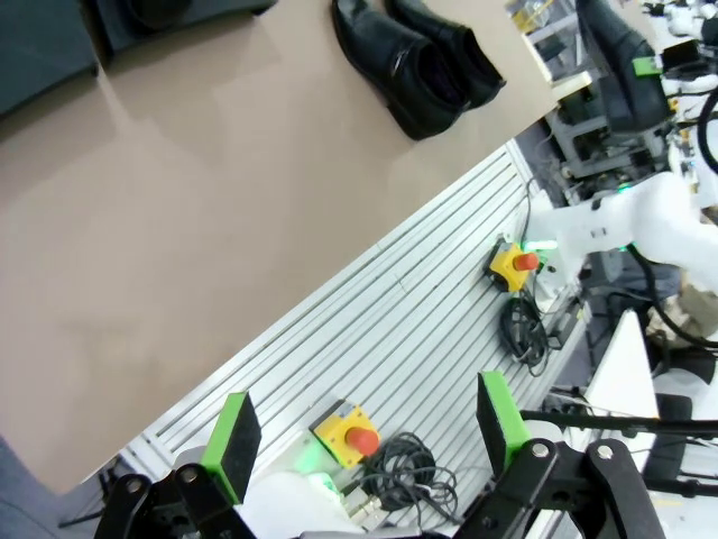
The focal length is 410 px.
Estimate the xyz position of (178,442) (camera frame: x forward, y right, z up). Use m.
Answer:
(0.498, -0.259, -0.232)

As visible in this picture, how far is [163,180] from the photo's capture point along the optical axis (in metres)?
0.395

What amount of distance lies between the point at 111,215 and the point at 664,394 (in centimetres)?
205.8

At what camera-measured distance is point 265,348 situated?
0.583 meters

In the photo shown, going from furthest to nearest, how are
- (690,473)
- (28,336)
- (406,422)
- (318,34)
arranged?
(690,473), (406,422), (318,34), (28,336)

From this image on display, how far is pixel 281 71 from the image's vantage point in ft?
1.572

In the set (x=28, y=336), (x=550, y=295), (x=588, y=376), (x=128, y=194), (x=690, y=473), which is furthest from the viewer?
(x=588, y=376)

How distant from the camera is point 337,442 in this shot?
563 mm

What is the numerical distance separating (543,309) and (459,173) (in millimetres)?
475

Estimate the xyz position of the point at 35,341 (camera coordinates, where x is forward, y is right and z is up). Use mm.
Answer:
(307, -327, -64)

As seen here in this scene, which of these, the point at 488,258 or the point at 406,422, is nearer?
the point at 406,422

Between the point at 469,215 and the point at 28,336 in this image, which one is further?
the point at 469,215

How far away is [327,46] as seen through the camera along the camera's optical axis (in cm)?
52.0

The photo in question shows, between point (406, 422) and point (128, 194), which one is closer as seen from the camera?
point (128, 194)

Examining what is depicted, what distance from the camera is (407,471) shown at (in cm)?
65.8

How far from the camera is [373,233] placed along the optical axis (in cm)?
53.7

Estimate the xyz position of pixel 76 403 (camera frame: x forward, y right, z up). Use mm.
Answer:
(325, -290, -128)

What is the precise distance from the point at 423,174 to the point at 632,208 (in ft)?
1.519

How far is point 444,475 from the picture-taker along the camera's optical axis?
75.1 centimetres

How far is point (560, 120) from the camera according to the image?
89.05 inches

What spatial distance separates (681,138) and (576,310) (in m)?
2.159

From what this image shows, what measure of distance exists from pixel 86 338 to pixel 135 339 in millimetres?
53

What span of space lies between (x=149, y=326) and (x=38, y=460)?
20.0 centimetres
